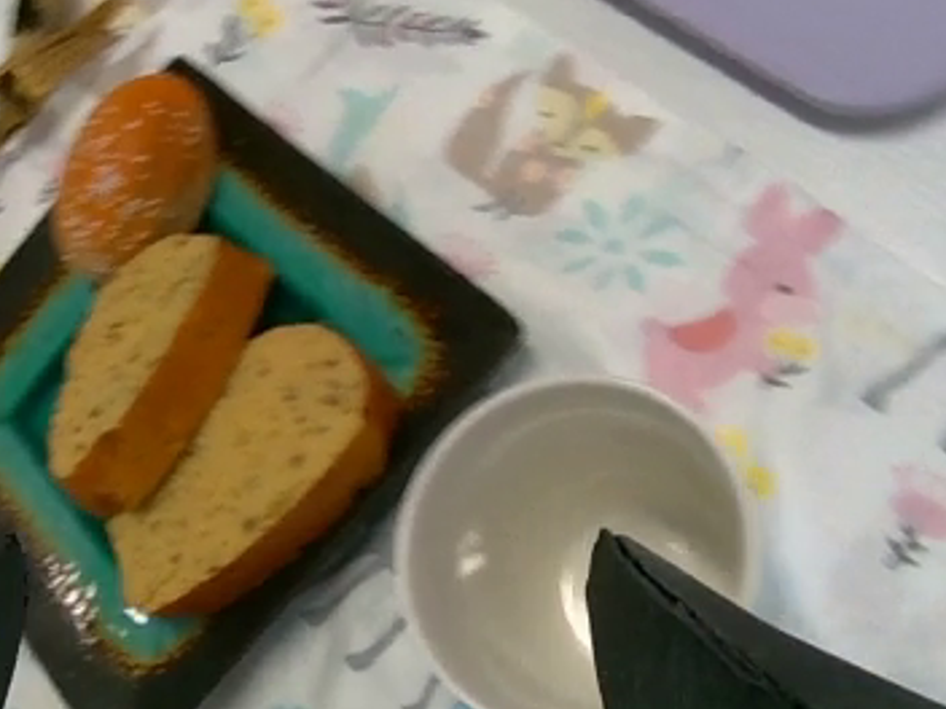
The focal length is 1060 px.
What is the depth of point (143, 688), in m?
0.37
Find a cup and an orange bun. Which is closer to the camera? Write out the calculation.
Cup: pixel (554, 463), depth ≈ 26.0 cm
Orange bun: pixel (143, 157), depth ≈ 39.2 cm
Compare the depths: 26.0 < 39.2
Closer: cup
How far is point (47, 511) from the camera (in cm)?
41.9
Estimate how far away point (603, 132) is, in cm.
36.5
